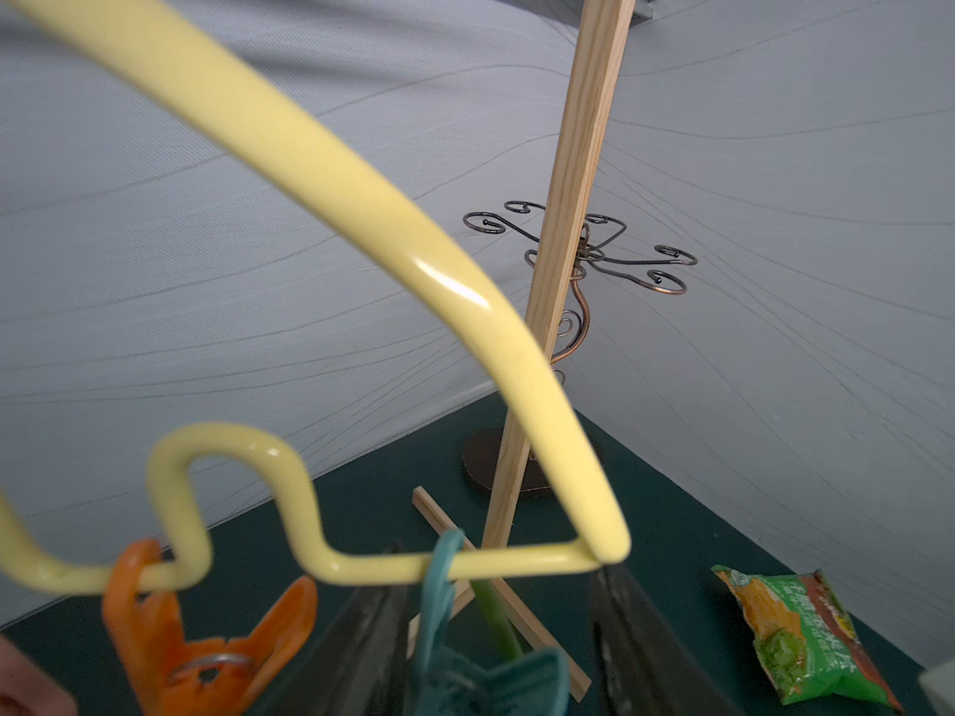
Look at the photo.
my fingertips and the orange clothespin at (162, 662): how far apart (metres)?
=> 0.078 meters.
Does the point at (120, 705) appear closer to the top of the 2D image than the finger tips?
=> No.
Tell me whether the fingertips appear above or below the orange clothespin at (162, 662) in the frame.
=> Above.
